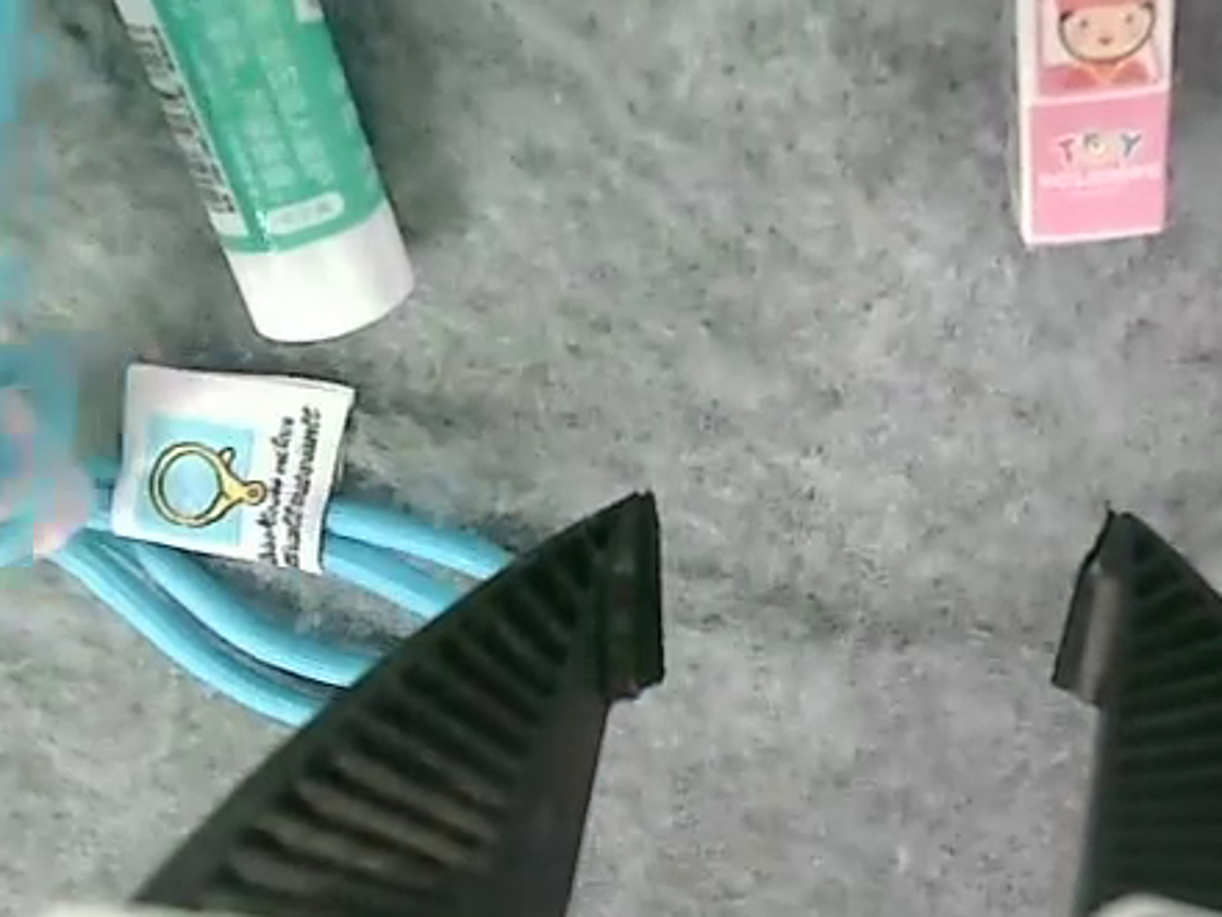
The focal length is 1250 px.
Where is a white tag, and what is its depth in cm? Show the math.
Pixel: (229, 454)
Edge pixels: (124, 445), (335, 480)
Apparent span = √((335 − 124)² + (480 − 445)²) = 214 px
Real span ≈ 3.0 cm
Distance from the camera = focal length × real span ÷ apparent span = 1250 × 3.0 ÷ 214 = 17.5 cm
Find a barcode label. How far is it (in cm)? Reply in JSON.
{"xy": [137, 9], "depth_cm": 13.3}
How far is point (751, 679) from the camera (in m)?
0.197
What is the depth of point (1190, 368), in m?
0.167
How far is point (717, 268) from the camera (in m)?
0.163
